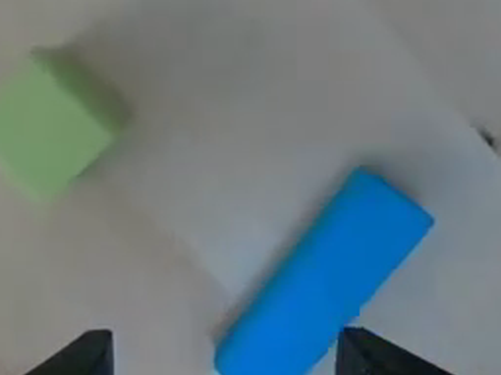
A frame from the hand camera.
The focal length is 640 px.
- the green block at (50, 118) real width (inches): 1
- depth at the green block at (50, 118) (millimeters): 163
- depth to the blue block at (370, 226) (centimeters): 18
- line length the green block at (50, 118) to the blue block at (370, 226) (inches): 4
